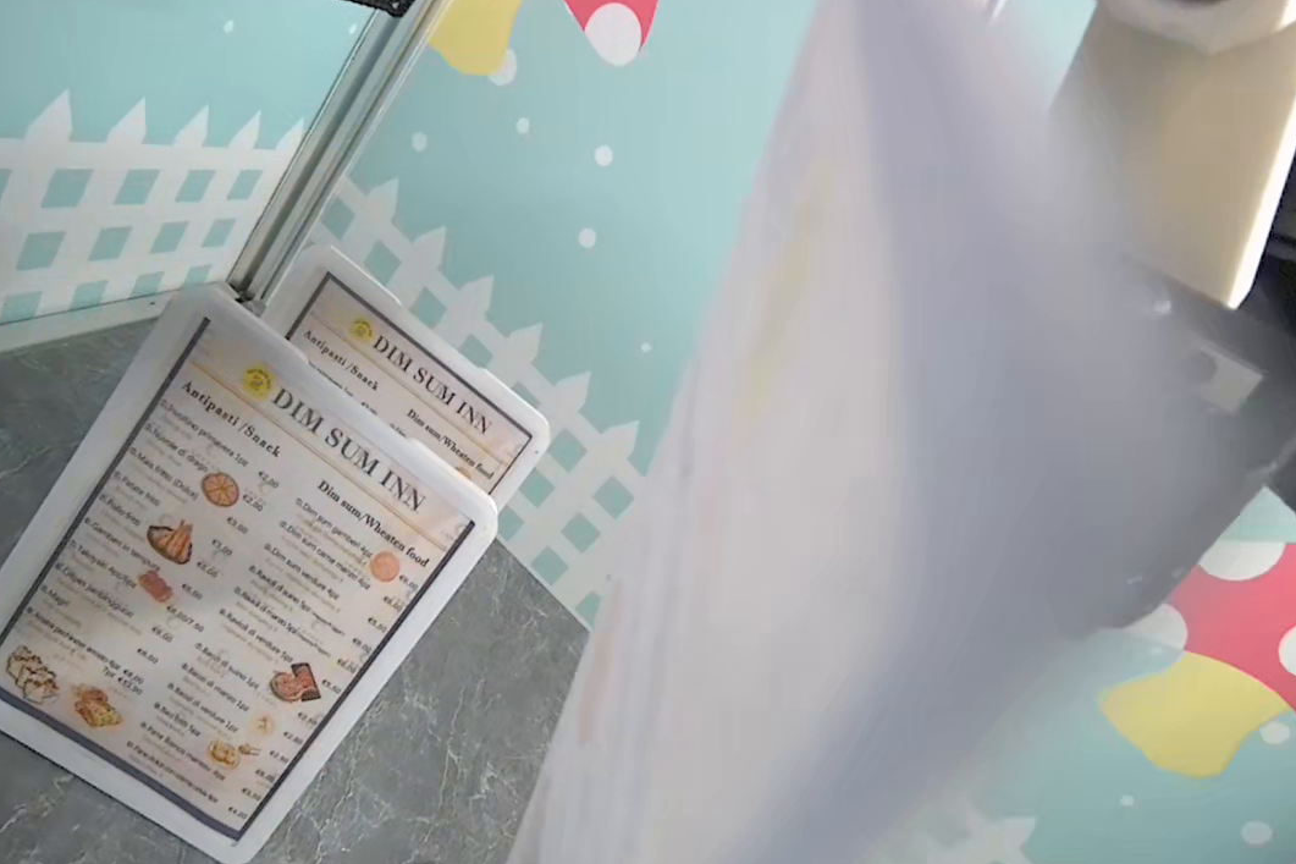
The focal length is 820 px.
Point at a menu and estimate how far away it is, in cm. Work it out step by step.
Pixel: (222, 601)
Opposite edges: (99, 781), (345, 397)
Apparent span = √((345 - 99)² + (781 - 397)²) = 456 px
True span ≈ 21.5 cm
Depth = focal length · true span / apparent span = 820 · 21.5 / 456 = 38.7 cm
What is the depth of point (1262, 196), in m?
0.155
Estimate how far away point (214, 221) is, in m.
0.708
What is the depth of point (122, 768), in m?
0.393
